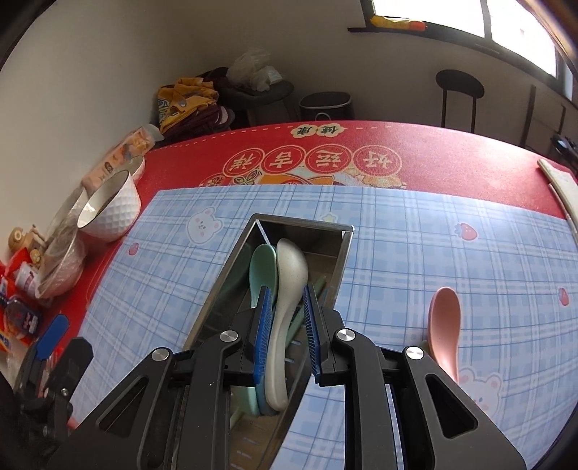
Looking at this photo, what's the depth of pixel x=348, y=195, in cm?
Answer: Around 25.5cm.
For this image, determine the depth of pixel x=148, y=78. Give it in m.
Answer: Around 0.608m.
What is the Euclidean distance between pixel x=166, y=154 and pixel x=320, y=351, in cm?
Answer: Around 61.2cm.
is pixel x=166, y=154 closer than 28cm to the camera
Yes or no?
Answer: No.
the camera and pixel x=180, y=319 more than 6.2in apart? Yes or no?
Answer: Yes.
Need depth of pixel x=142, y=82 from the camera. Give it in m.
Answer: Around 0.595m.
